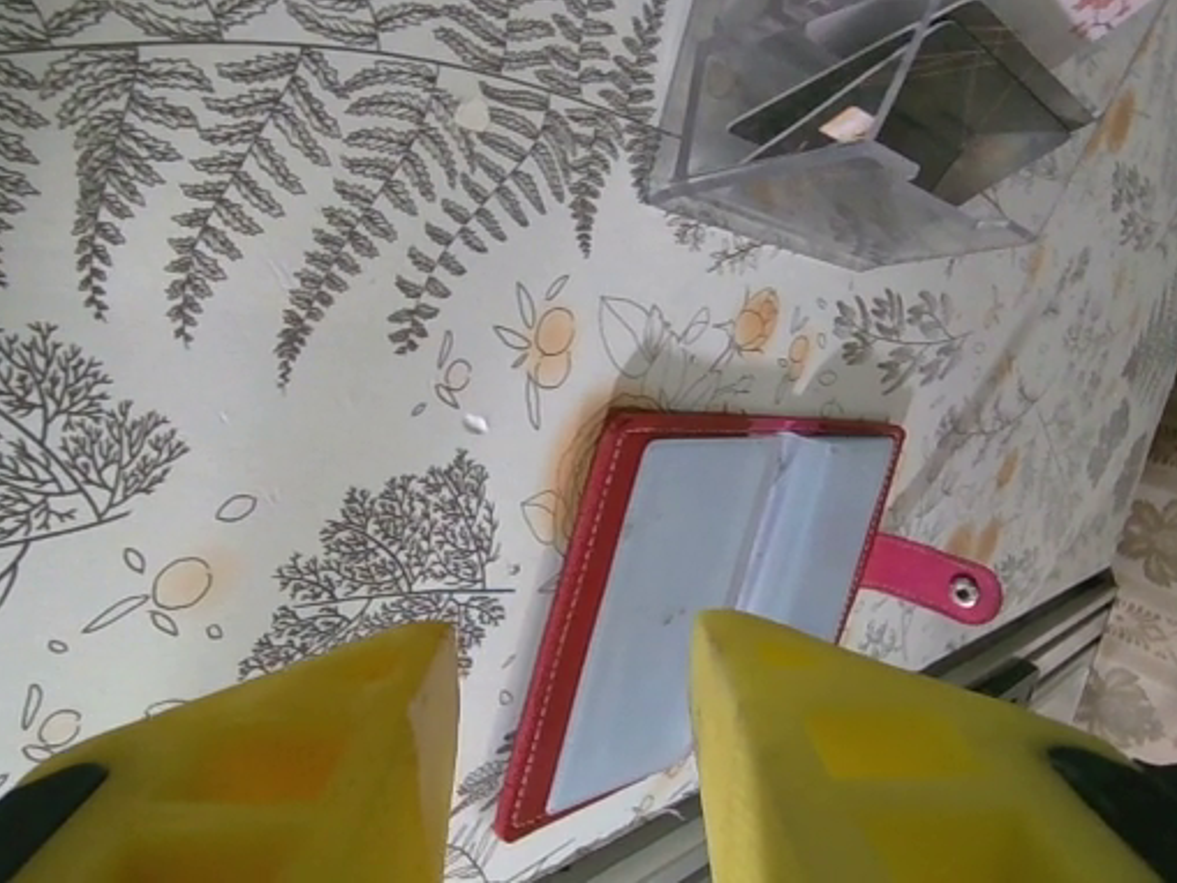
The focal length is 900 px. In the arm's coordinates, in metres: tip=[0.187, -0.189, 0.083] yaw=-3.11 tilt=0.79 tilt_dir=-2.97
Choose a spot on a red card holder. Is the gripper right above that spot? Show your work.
Red card holder: pixel (958, 588)
Spot straight below the gripper: (251, 443)
Error right in the picture ~ 0.224 m
Error up in the picture ~ -0.129 m
Picture right, in the arm's axes = (cos(yaw), sin(yaw)) = (cos(-3.11), sin(-3.11)) = (-1.000, -0.032)
Picture up, in the arm's axes = (-sin(yaw), cos(yaw)) = (0.032, -1.000)
Move = error right * picture right + error up * picture up = 0.224 * (-1.000, -0.032) + (-0.129) * (0.032, -1.000) = (-0.228, 0.122) m
New position = tip + move = (0.187, -0.189) + (-0.228, 0.122) = (-0.041, -0.067) m
Length of the move = sqrt((-0.228)**2 + 0.122**2) = 0.259 m
Lined up (within 0.02 m)? 0.259 >= 0.02, so no
